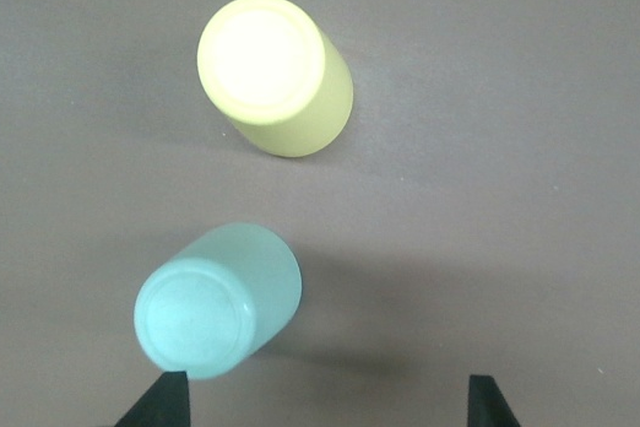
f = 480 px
(1) From this vantage point, how far off is the light blue cup at pixel column 227, row 292? Measure in meters. Reply in plain English.
Solution: The distance between the camera and the light blue cup at pixel column 227, row 292 comes out to 0.205 meters.
(2) Teleop here, how wide is the light blue cup at pixel column 227, row 292 so I can set the jaws? Measure in meters. Reply in plain English.
Solution: The light blue cup at pixel column 227, row 292 is approximately 0.057 meters in width.
(3) Looking at this photo, what's the depth of the yellow cup at pixel column 272, row 71? Measure in meters. Reply in plain English.
Solution: From the look of it, the yellow cup at pixel column 272, row 71 is 0.202 meters from the camera.
